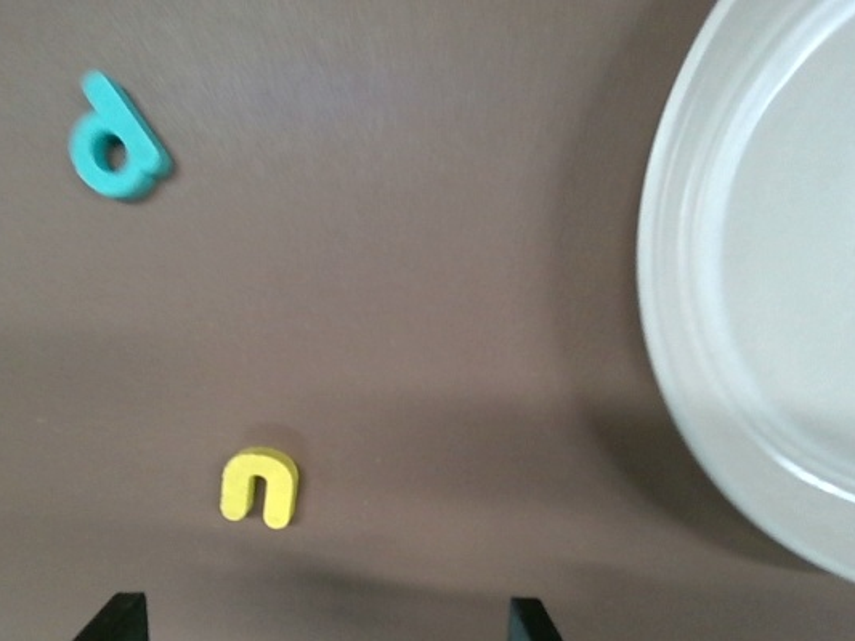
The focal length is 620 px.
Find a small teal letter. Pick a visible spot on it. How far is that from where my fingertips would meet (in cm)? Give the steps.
Where the fingertips would meet: at (333, 612), depth ~ 16.4 cm
Small teal letter: at (116, 120), depth ~ 17.9 cm
Ahead = object depth - fingertip depth = 17.9 - 16.4 = 1.5 cm
Right of the fingertips ~ -6.4 cm
Down from the fingertips ~ -13.7 cm
Straight-line distance = sqrt(ahead**2 + right**2 + down**2) = sqrt(1.5**2 + (-6.4)**2 + (-13.7)**2) = 15.2 cm
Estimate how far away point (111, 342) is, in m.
0.202
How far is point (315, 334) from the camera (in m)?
0.194
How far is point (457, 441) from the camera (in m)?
0.196
